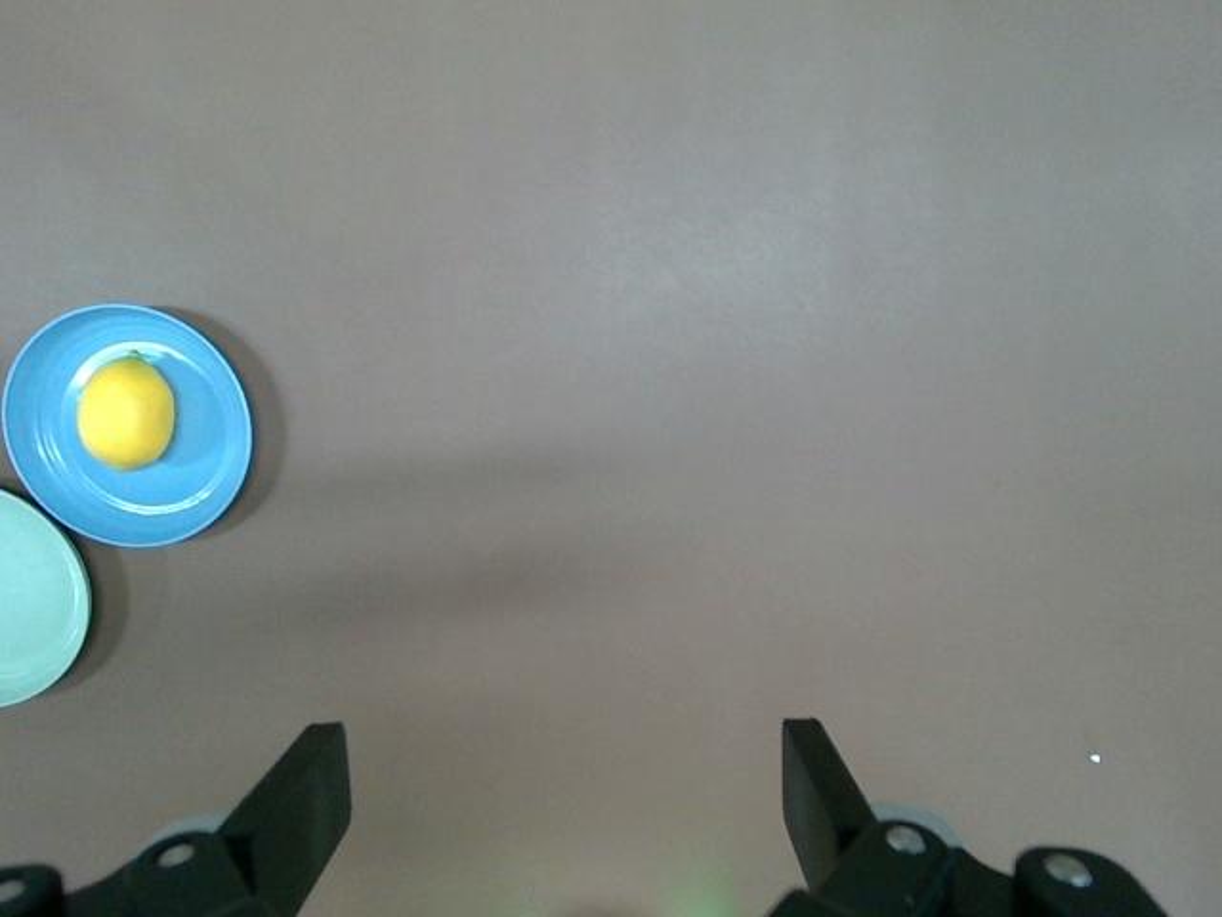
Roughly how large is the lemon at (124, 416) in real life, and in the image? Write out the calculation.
Real span ≈ 7.7 cm
Edge pixels: (89, 452), (163, 378)
Span in pixels = √((163 − 89)² + (452 − 378)²) = 105 px
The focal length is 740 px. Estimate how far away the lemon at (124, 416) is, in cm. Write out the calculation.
Distance from the camera = focal length × real span ÷ span in pixels = 740 × 7.7 ÷ 105 = 54.3 cm
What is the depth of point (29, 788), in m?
0.66
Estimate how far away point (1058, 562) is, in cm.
63.7
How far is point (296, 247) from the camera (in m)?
0.59
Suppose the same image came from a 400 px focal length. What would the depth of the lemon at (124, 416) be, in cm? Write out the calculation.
Distance from the camera = focal length × real span ÷ span in pixels = 400 × 7.7 ÷ 105 = 29.3 cm
